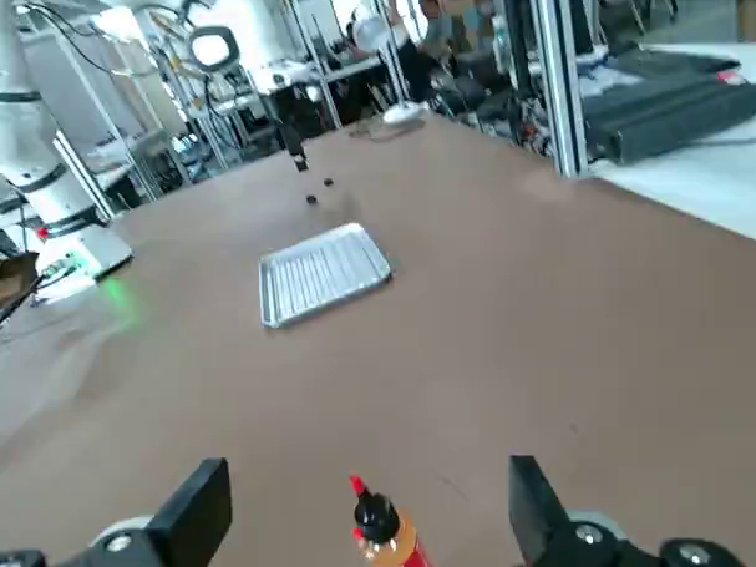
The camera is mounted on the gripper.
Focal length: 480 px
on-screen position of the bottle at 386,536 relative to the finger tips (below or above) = below
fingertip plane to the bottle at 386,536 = 9.7 cm
